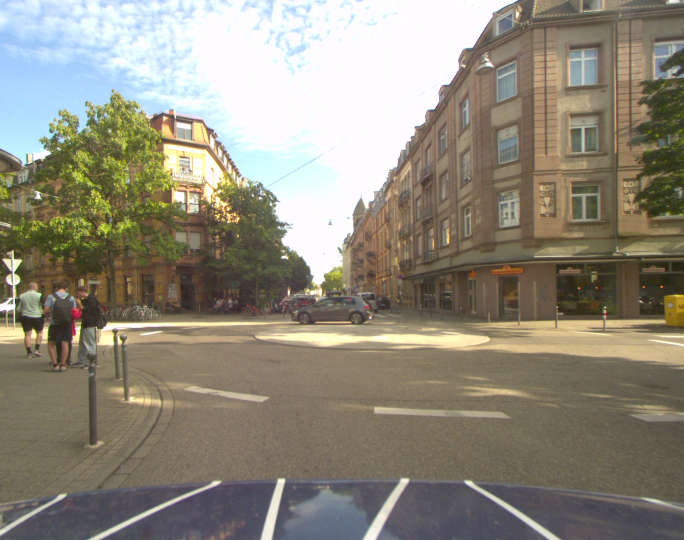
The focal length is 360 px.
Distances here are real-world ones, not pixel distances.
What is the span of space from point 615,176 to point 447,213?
32.1ft

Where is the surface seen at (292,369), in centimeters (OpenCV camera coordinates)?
(-110, 212, 756)

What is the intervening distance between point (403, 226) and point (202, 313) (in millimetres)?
24538

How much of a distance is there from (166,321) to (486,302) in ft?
65.8

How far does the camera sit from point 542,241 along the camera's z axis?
21.0 m

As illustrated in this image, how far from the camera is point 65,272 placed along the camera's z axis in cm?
3473

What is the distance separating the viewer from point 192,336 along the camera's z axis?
13.8 metres

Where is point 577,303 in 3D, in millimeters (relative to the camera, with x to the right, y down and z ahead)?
(13483, 2110, 24130)

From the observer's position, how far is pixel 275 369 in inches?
295

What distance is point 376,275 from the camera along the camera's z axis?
62.3m

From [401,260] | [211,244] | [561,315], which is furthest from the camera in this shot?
[401,260]

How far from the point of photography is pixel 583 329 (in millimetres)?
16997

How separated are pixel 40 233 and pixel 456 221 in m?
28.3

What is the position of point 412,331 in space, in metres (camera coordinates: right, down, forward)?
(2.49, 2.37, 14.29)

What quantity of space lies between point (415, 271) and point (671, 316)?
2214cm

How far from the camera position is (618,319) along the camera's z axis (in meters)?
21.0

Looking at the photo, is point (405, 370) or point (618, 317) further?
point (618, 317)

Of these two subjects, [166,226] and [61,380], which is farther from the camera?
[166,226]

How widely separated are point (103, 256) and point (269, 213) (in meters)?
14.6

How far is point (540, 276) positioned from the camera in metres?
20.9

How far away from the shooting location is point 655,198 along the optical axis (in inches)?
685

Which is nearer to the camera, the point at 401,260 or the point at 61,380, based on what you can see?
the point at 61,380

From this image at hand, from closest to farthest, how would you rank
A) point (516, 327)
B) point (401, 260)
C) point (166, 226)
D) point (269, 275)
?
point (516, 327)
point (269, 275)
point (166, 226)
point (401, 260)
